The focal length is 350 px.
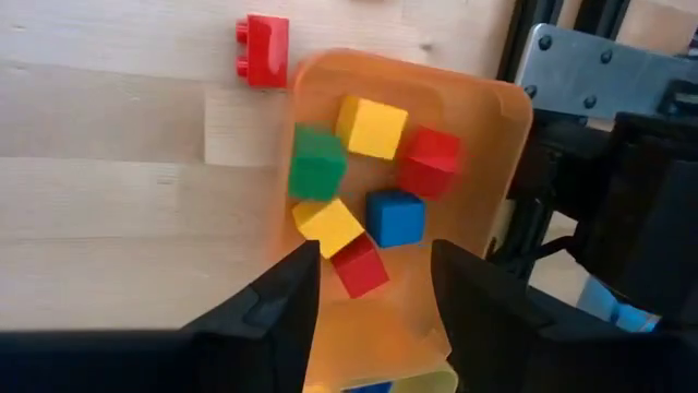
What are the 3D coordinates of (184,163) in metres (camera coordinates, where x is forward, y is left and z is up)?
(0.207, 0.097, 0.020)

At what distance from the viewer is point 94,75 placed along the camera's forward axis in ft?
0.583

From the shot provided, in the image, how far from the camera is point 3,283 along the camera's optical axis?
20.1cm

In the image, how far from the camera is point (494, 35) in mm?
235

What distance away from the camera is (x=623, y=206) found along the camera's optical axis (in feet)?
0.545

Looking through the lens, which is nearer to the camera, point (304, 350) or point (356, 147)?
point (304, 350)

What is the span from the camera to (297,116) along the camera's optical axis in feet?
0.702

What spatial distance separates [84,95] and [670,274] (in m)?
0.281

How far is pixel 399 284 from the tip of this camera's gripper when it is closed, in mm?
191

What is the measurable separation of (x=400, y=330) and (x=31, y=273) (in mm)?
247

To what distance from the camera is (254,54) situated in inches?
6.73

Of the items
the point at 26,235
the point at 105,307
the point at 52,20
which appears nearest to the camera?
the point at 52,20

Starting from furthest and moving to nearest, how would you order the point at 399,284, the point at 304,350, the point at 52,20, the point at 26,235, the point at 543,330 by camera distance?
the point at 399,284
the point at 26,235
the point at 52,20
the point at 304,350
the point at 543,330

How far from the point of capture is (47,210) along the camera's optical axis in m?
0.194

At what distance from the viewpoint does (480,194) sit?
239mm

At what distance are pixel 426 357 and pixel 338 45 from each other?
8.75 inches

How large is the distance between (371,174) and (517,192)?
0.348ft

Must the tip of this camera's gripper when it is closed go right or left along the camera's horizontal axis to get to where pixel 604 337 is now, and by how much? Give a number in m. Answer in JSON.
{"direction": "right", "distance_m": 0.023}

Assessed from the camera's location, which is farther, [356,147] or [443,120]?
[443,120]

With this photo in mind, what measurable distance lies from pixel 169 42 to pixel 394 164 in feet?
0.492

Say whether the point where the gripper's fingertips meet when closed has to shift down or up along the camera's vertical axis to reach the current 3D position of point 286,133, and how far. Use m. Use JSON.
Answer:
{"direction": "up", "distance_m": 0.056}

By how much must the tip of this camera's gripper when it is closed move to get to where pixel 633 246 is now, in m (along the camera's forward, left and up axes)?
(0.046, -0.115, -0.003)

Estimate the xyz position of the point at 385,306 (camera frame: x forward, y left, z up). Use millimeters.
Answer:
(293, -29, -90)

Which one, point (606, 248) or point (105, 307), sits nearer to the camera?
point (606, 248)

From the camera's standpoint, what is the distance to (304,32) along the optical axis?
0.200 m

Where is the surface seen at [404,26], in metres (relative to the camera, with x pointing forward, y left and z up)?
(0.215, -0.033, 0.104)

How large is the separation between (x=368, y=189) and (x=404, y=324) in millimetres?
120
